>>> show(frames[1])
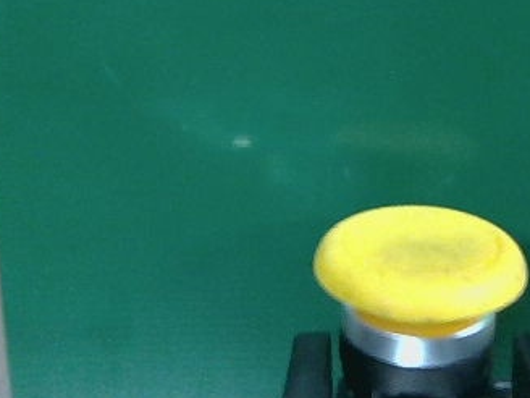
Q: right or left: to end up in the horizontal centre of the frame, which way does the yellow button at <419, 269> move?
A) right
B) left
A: B
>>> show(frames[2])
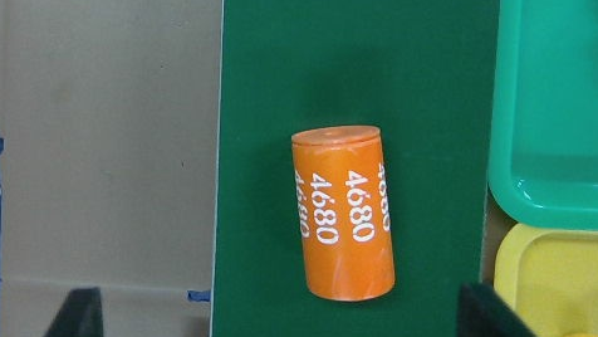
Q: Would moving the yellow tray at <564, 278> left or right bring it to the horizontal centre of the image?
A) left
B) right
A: A
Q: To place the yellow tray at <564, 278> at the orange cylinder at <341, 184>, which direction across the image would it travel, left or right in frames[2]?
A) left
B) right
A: A
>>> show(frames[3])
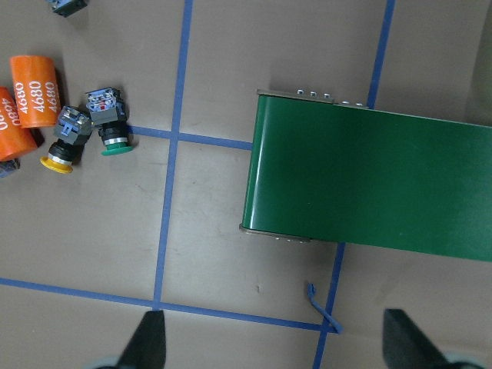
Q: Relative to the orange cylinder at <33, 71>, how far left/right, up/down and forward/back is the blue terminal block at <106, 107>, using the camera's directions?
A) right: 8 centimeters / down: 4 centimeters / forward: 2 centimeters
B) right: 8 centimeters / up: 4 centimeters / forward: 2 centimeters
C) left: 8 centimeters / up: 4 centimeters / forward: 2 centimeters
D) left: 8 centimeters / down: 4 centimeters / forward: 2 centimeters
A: A
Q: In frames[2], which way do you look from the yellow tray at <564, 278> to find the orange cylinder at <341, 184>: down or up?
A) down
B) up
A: B
